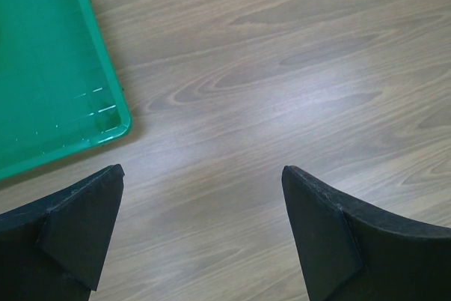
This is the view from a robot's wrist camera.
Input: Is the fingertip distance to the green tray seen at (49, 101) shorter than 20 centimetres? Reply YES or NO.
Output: NO
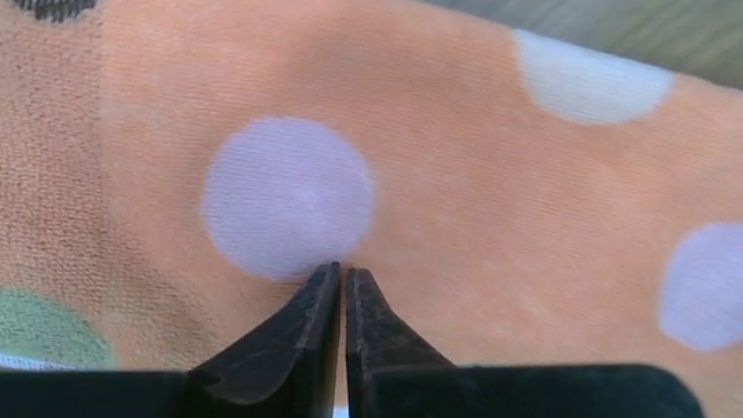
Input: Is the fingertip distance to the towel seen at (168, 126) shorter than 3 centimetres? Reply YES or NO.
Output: NO
